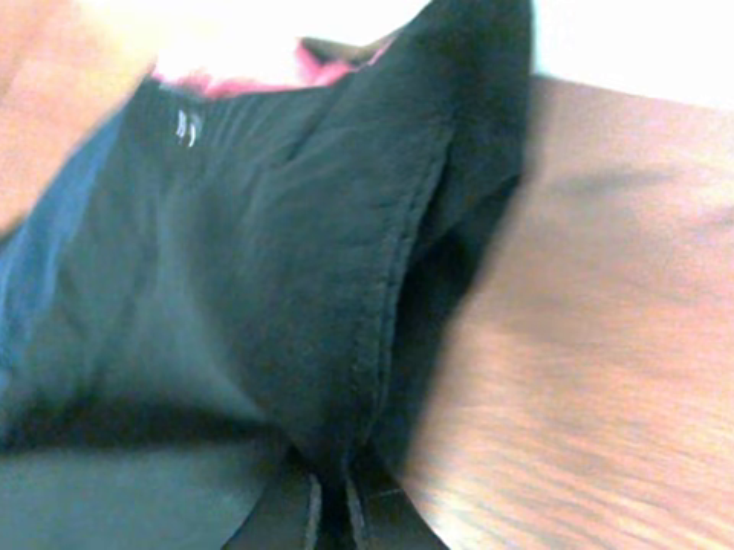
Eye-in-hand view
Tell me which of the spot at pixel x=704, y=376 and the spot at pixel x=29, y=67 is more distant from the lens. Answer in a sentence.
Comparing how far the spot at pixel x=704, y=376 and the spot at pixel x=29, y=67 are from the camera, the farther is the spot at pixel x=29, y=67.
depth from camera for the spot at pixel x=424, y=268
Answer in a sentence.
The spot at pixel x=424, y=268 is at a depth of 37.3 cm.
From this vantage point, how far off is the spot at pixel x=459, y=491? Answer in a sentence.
Measured from the camera, the spot at pixel x=459, y=491 is 32.3 cm away.
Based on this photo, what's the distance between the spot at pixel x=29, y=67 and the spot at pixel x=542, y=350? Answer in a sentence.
The segment joining the spot at pixel x=29, y=67 and the spot at pixel x=542, y=350 has a length of 54.5 cm.
